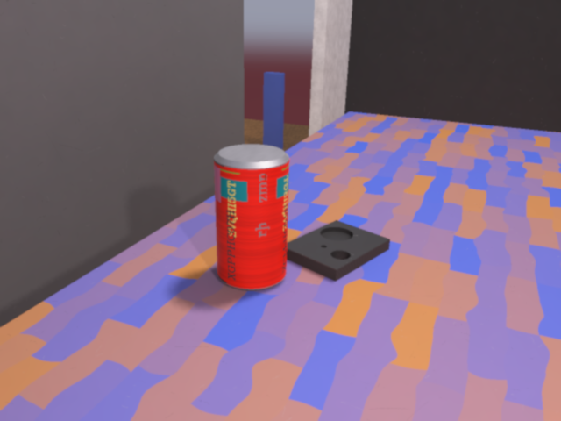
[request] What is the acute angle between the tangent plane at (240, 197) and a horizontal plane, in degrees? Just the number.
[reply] 90
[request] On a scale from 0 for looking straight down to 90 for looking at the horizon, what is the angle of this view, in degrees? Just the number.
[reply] 68
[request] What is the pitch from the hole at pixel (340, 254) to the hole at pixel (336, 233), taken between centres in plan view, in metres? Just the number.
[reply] 0.050
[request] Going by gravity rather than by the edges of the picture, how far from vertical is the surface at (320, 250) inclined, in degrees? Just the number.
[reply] 88
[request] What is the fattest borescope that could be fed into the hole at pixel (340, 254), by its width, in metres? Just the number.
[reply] 0.020
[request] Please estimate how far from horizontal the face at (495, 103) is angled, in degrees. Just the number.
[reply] 90
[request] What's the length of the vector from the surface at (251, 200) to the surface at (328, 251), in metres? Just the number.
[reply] 0.124
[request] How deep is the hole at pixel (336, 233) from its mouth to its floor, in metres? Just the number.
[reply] 0.005
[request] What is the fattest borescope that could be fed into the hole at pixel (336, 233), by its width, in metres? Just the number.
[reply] 0.036
